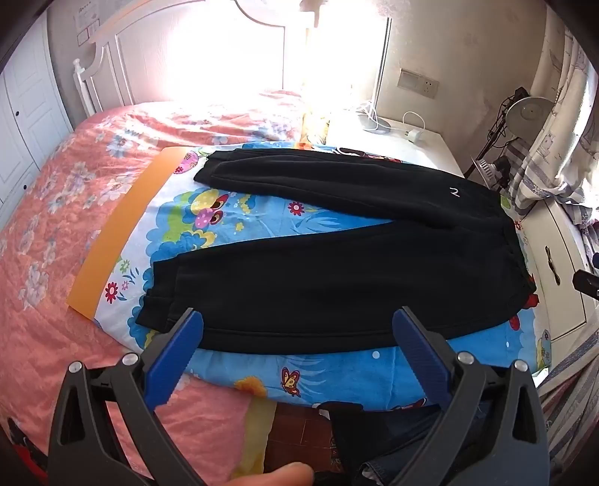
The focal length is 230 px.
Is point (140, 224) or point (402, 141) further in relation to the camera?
point (402, 141)

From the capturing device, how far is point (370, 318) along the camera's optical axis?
327 mm

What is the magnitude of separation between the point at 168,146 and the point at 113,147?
262 mm

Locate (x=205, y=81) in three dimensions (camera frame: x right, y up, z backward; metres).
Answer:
(-0.399, 0.708, -0.747)

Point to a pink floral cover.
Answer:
[56, 209]

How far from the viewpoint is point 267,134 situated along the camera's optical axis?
63.3cm

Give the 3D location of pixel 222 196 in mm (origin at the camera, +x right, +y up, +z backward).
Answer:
(-163, 108, -472)

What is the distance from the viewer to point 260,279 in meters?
0.364

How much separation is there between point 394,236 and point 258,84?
31.31 inches

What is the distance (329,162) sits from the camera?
0.479 m

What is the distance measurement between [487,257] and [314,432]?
2.427 ft

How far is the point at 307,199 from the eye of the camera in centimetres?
44.4

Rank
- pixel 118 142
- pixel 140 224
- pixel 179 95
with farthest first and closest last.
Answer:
1. pixel 179 95
2. pixel 118 142
3. pixel 140 224

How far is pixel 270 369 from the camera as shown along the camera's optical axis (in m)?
0.285

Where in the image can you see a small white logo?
(455, 192)

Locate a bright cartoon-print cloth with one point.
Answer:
(231, 224)

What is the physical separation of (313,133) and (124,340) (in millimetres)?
793

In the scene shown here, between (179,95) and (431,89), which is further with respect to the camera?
(179,95)

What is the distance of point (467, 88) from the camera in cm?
56.4

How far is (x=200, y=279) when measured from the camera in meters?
0.367
